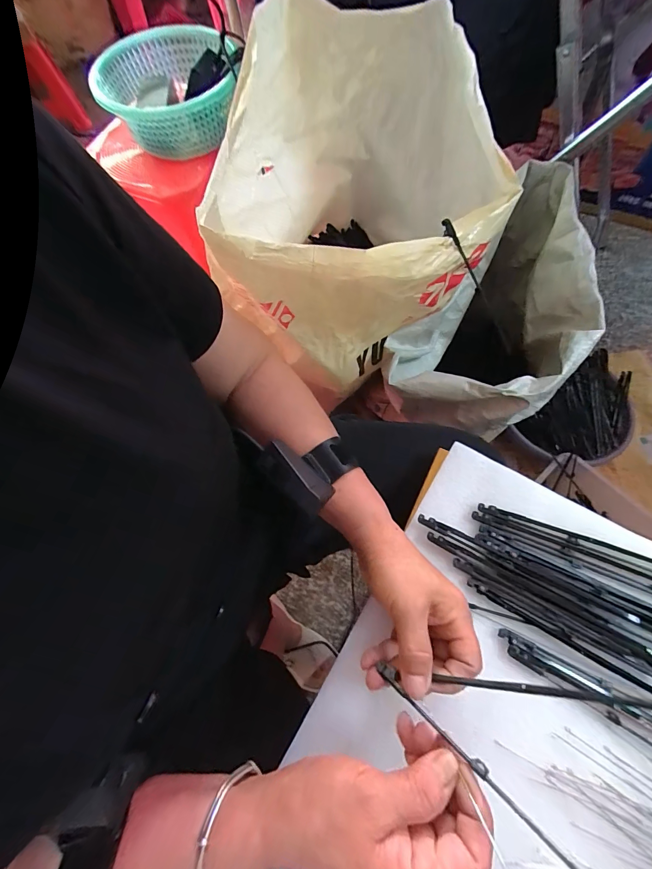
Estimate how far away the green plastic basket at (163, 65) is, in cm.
63.6
